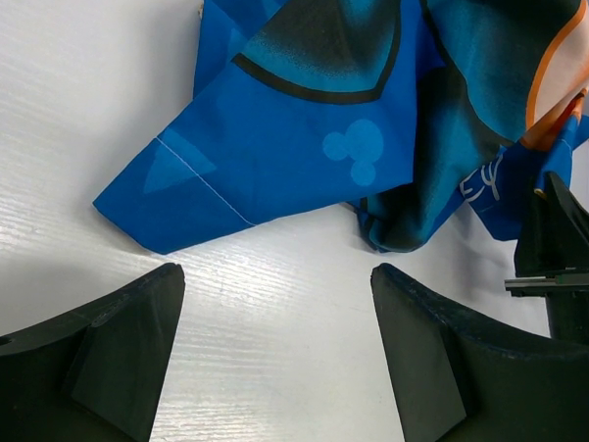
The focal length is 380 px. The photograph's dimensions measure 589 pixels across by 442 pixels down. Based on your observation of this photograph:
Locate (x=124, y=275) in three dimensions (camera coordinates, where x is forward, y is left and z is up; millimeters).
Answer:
(193, 86, -28)

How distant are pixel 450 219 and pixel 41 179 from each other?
1.129ft

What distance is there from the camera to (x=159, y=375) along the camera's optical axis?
126 millimetres

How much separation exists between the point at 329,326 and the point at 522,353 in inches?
8.57

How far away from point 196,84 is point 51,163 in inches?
3.08

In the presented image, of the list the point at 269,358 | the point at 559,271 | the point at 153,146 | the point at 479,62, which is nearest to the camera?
the point at 153,146

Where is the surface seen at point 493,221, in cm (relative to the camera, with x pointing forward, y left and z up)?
(34.9, -18.2, -0.1)

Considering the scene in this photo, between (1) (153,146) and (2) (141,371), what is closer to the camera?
(2) (141,371)

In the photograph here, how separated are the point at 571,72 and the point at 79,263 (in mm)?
317

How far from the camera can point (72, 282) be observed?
179mm

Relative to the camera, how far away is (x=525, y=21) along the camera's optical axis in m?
0.25

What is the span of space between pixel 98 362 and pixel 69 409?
0.01 m

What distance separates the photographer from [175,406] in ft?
0.66

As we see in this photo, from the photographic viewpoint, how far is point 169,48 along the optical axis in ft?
0.73

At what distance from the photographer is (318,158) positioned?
0.20m

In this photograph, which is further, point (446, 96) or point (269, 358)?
point (446, 96)

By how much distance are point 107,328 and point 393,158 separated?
0.17m

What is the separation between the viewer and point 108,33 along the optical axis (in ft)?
0.66

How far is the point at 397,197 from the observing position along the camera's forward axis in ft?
0.92

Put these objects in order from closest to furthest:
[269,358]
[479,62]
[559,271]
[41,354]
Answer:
[41,354], [269,358], [479,62], [559,271]

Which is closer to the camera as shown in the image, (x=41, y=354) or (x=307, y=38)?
(x=41, y=354)

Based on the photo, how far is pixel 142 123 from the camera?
207mm

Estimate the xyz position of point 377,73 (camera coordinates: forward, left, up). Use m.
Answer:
(0.218, -0.047, 0.084)
